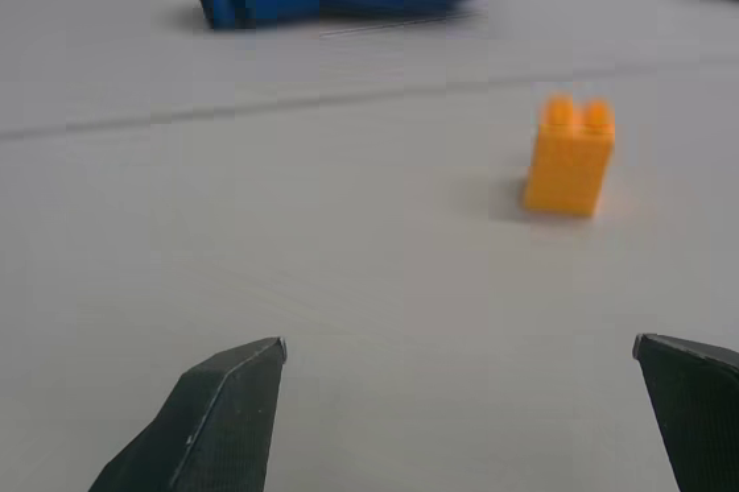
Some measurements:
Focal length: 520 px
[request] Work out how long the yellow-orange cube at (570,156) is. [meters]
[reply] 0.046 m
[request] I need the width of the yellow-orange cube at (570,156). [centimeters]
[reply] 3.1 cm
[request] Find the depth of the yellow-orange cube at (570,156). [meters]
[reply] 0.211 m
